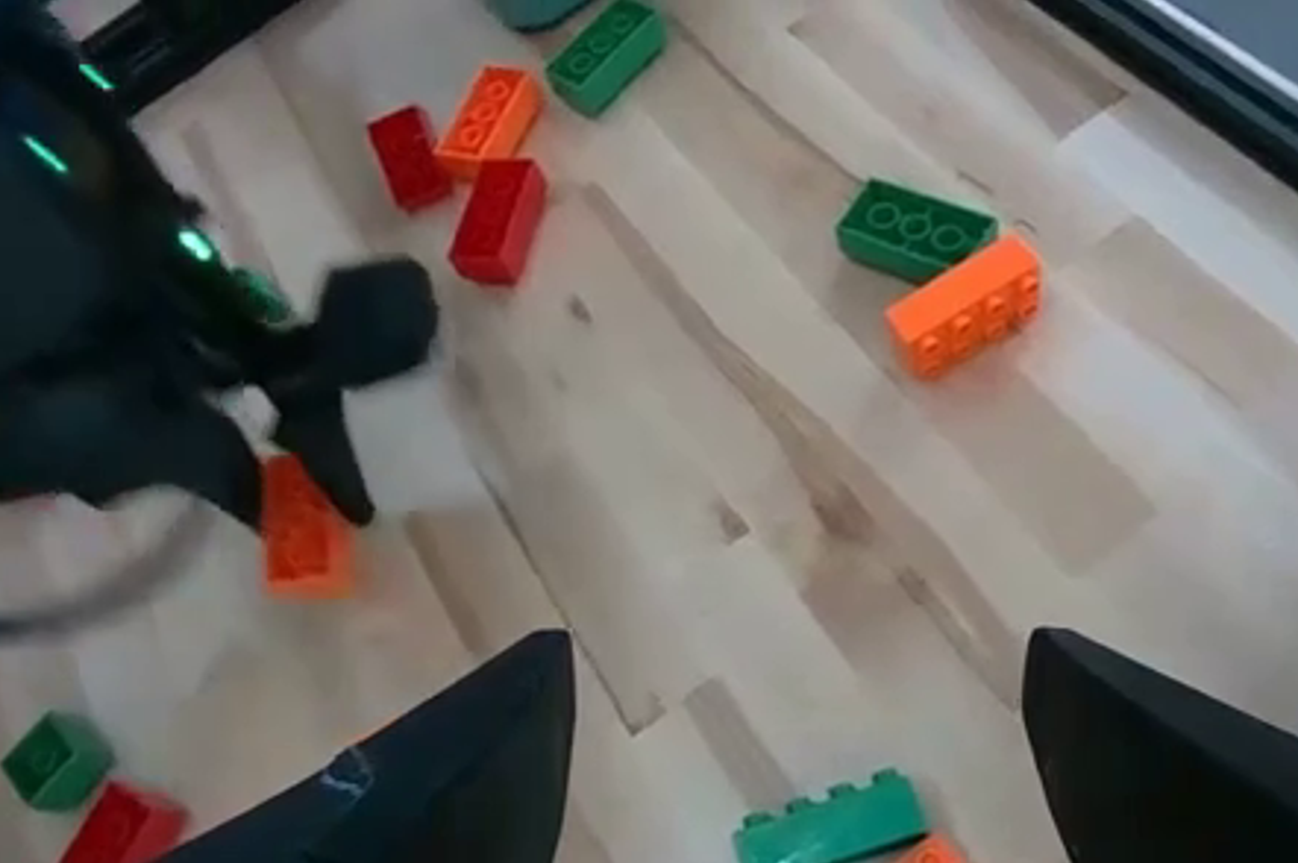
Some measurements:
Q1. For the red block at [506, 209] and the green block at [826, 832] to be equally far from the camera by moving only the green block at [826, 832], should the green block at [826, 832] go toward the camera or away from the camera?
A1. away from the camera

Q2. If you convert top-origin pixel y to y-up coordinates using y' = height - y, which has the larger y', the orange block at [967, 306] or the green block at [826, 832]?
A2. the orange block

Q3. To bring the red block at [506, 209] horizontally closer to the green block at [826, 832], is moving it rightward in the image the wrong way?
A3. no

Q4. If the camera image were flipped horizontally, on which side of the orange block at [967, 306] would the red block at [506, 209] appear, left or right?
A4. right

Q5. Which fits the blank to make this false, farther from or closer to: 'the red block at [506, 209] is ___ the camera than the green block at [826, 832]'?
A5. closer to

